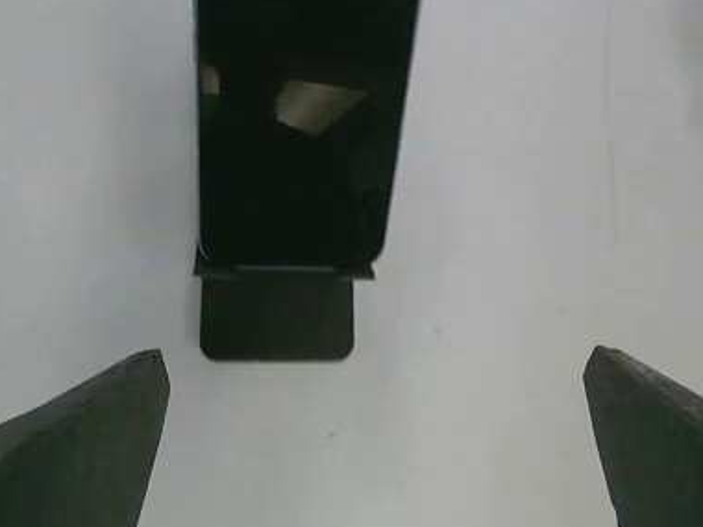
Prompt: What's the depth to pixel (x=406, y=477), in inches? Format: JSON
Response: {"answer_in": 13.0}

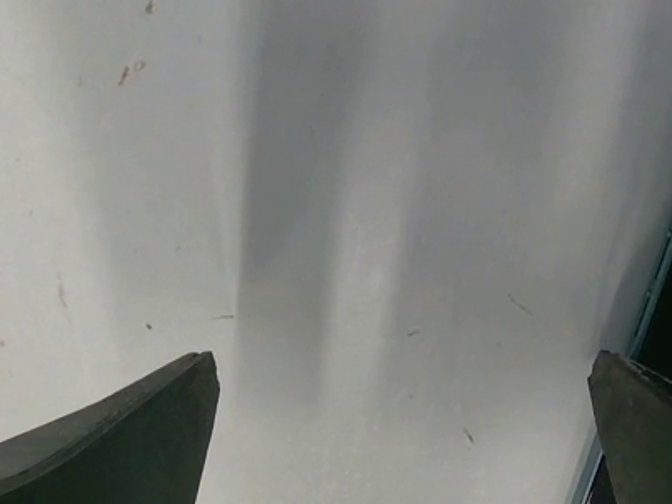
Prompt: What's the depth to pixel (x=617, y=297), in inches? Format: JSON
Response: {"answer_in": 5.5}

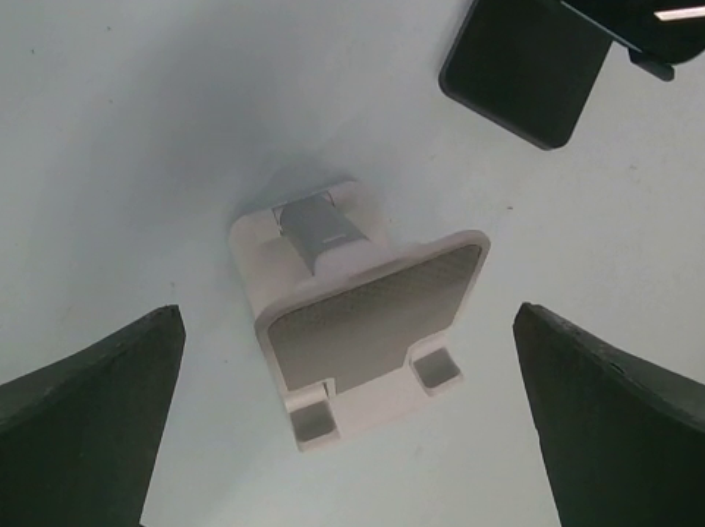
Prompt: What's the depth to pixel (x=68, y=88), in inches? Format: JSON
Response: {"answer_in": 9.1}

